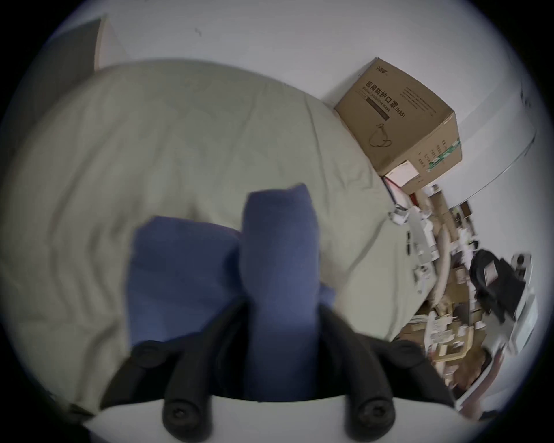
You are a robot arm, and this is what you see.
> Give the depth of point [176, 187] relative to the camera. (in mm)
202 mm.
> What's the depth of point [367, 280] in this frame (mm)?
301 mm.
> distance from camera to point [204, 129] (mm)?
275 mm.
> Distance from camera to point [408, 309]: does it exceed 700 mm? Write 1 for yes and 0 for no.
0
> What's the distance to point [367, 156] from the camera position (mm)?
690 mm.
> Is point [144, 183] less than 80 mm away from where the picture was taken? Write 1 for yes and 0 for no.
0
